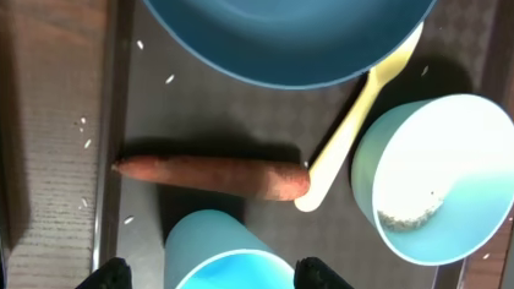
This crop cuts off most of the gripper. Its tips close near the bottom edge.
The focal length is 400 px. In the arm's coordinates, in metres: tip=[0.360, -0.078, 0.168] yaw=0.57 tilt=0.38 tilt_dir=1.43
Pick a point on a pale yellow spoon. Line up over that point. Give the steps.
Pale yellow spoon: pixel (324, 169)
Spot straight below the gripper: (142, 144)
Error right in the picture ~ 0.129 m
Error up in the picture ~ -0.022 m
Picture right, in the arm's axes = (cos(yaw), sin(yaw)) = (cos(0.57), sin(0.57)) = (0.842, 0.540)
Picture up, in the arm's axes = (-sin(yaw), cos(yaw)) = (-0.540, 0.842)
Move = error right * picture right + error up * picture up = 0.129 * (0.842, 0.540) + (-0.022) * (-0.540, 0.842) = (0.120, 0.051) m
Goal = tip + move = (0.360, -0.078) + (0.120, 0.051) = (0.480, -0.027) m
Distance to move = sqrt(0.120**2 + 0.051**2) = 0.130 m
Lined up before the move (within 0.02 m)? 0.130 >= 0.02, so no
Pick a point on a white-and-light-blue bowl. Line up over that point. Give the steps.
White-and-light-blue bowl: pixel (442, 141)
Spot straight below the gripper: (142, 144)
Error right in the picture ~ 0.225 m
Error up in the picture ~ -0.004 m
Picture right, in the arm's axes = (cos(yaw), sin(yaw)) = (cos(0.57), sin(0.57)) = (0.842, 0.540)
Picture up, in the arm's axes = (-sin(yaw), cos(yaw)) = (-0.540, 0.842)
Move = error right * picture right + error up * picture up = 0.225 * (0.842, 0.540) + (-0.004) * (-0.540, 0.842) = (0.192, 0.118) m
Goal = tip + move = (0.360, -0.078) + (0.192, 0.118) = (0.552, 0.040) m
Distance to move = sqrt(0.192**2 + 0.118**2) = 0.225 m
Lined up before the move (within 0.02 m)? 0.225 >= 0.02, so no
